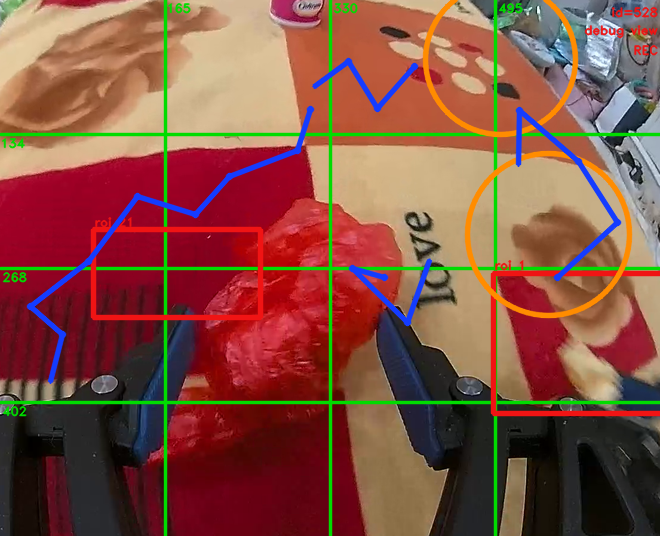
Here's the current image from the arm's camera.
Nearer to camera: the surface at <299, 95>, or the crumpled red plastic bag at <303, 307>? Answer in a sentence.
Between the surface at <299, 95> and the crumpled red plastic bag at <303, 307>, the one more in the foreground is the crumpled red plastic bag at <303, 307>.
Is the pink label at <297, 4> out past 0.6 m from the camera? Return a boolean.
false
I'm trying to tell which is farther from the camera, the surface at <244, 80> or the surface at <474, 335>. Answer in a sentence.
Looking at the surface at <244, 80> and the surface at <474, 335>, the one further back is the surface at <244, 80>.
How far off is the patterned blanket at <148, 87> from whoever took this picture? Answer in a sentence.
The camera's distance to the patterned blanket at <148, 87> comes out to 0.206 m.
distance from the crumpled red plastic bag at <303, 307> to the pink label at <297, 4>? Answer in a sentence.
The real-world distance between the crumpled red plastic bag at <303, 307> and the pink label at <297, 4> is approximately 0.290 m.
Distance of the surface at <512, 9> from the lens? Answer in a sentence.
The distance between the lens and the surface at <512, 9> is 1.715 m.
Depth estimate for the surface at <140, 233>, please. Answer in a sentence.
The estimated depth of the surface at <140, 233> from the camera is 0.160 m.
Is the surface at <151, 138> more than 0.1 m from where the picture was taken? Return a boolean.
true
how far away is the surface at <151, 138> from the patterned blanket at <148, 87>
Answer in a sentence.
The estimated distance from the surface at <151, 138> to the patterned blanket at <148, 87> is 0.053 m.
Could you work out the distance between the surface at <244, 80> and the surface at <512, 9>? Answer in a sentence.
distance from the surface at <244, 80> to the surface at <512, 9> is roughly 2.452 m
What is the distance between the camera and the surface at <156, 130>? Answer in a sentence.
The surface at <156, 130> appears at a camera distance of 0.191 m.
